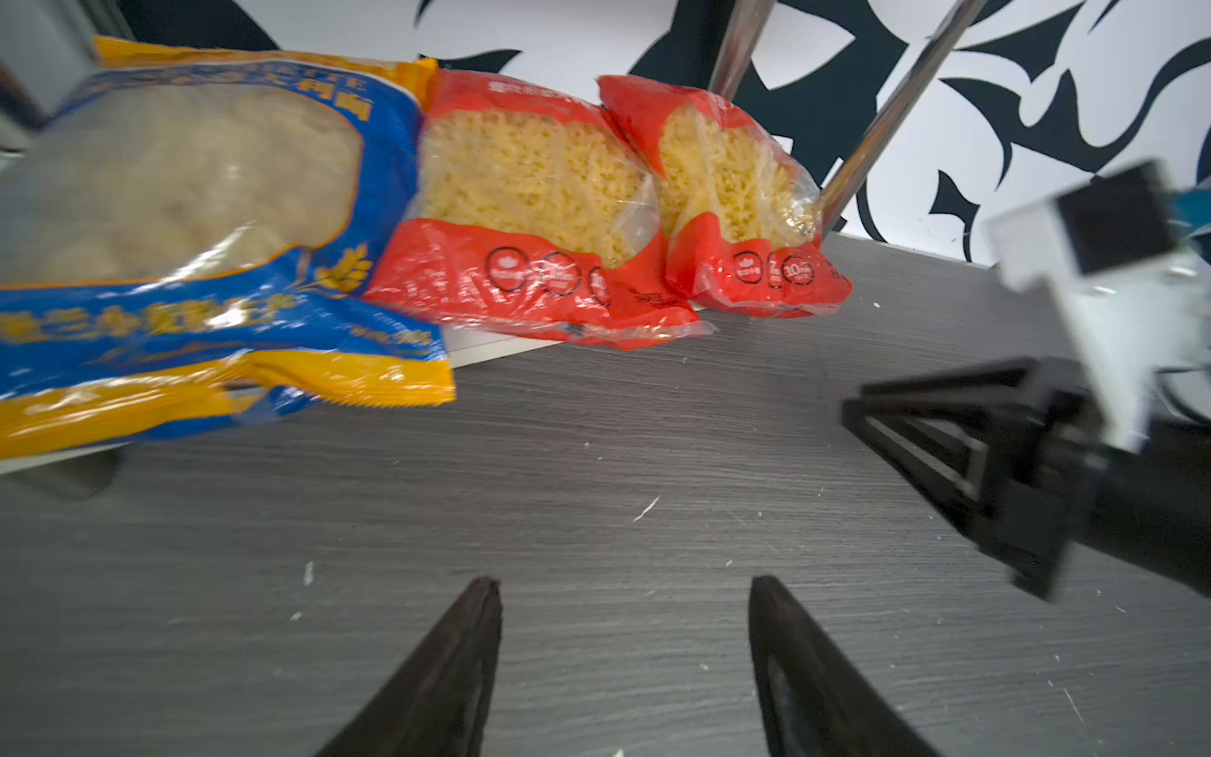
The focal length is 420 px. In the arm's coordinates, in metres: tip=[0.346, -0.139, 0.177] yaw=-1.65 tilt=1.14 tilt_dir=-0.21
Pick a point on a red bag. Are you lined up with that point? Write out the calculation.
Red bag: pixel (527, 243)
Going straight down, the gripper lands at: (532, 663)
Gap right in the image ≈ -0.035 m
Gap up in the image ≈ 0.159 m
Image right, in the arm's axes = (cos(yaw), sin(yaw)) = (cos(-1.65), sin(-1.65)) = (-0.079, -0.997)
Image up, in the arm's axes = (-sin(yaw), cos(yaw)) = (0.997, -0.079)
Move = gap right × image right + gap up × image up = -0.035 × (-0.079, -0.997) + 0.159 × (0.997, -0.079) = (0.161, 0.022) m
Goal = tip + move = (0.346, -0.139) + (0.161, 0.022) = (0.507, -0.117) m
Distance to move = √(0.161² + 0.022²) = 0.162 m
Lined up (within 0.02 m)? 0.162 ≥ 0.02, so no
